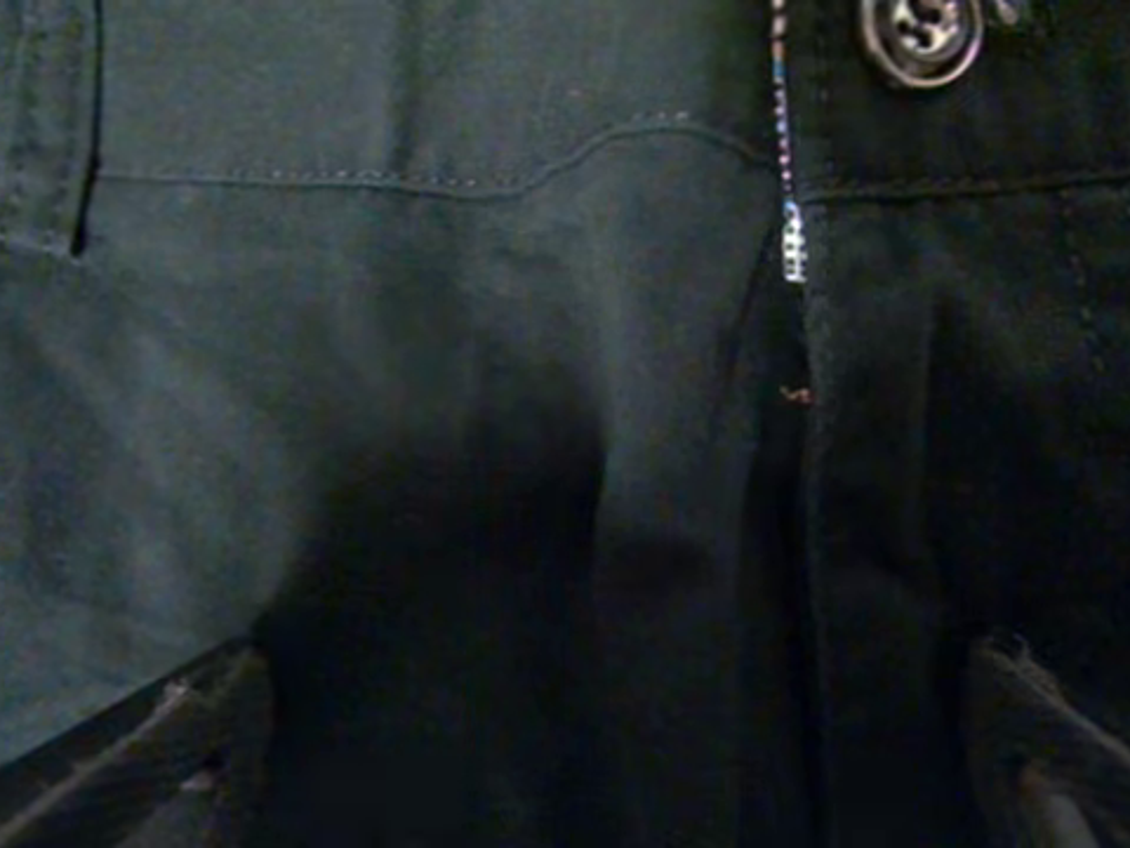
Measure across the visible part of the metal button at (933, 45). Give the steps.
Real size: about 1.7 cm
Endpoints: (862, 45), (980, 45)
Size in the image = 980 - 862 = 118 px
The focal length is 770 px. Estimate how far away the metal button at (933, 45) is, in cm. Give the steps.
Distance = focal length * real size / size in the image = 770 * 1.7 / 118 = 11.1 cm
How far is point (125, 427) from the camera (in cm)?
10.6
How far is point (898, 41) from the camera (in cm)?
10.3
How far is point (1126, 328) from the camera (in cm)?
9.9
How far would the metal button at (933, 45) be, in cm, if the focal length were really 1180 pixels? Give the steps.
Distance = focal length * real size / size in the image = 1180 * 1.7 / 118 = 17.0 cm
